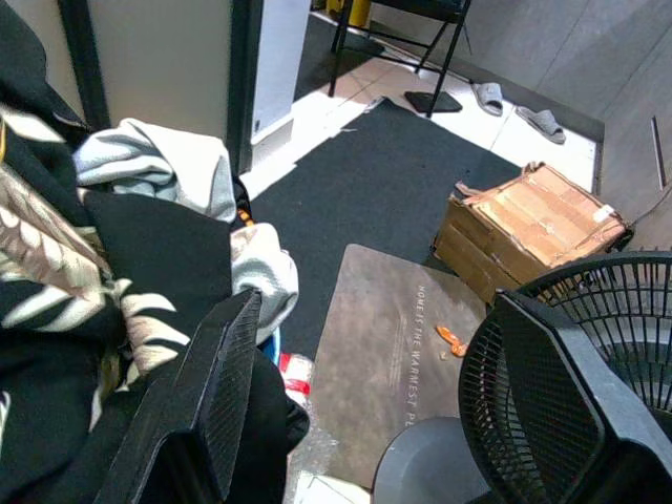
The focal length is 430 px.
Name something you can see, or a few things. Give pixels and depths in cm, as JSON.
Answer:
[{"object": "white garment", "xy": [156, 164], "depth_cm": 26.7}, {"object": "grey floor mat", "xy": [404, 347], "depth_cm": 89.5}]

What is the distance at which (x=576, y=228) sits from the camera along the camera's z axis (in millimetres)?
974

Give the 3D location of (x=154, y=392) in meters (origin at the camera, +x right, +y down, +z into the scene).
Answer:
(-0.033, 0.026, 0.076)

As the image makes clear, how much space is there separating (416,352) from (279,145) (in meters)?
0.68

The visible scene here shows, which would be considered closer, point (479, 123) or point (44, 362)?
point (44, 362)

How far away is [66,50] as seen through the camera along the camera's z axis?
0.73m

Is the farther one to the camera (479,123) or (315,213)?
(479,123)

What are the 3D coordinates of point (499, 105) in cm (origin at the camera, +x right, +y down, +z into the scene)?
(66.7, -58.6, 173.6)

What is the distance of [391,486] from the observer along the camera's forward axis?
2.358 feet

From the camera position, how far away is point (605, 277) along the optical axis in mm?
360

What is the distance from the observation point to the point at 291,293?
250 millimetres

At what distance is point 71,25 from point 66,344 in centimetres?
76.2

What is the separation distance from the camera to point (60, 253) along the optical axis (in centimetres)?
17.3

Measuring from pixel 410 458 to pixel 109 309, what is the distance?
70.9 centimetres

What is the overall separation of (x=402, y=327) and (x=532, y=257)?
30.9cm

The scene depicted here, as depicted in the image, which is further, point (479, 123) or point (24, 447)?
point (479, 123)

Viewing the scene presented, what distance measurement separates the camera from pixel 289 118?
1.18 meters

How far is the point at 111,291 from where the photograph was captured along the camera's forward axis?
0.612ft
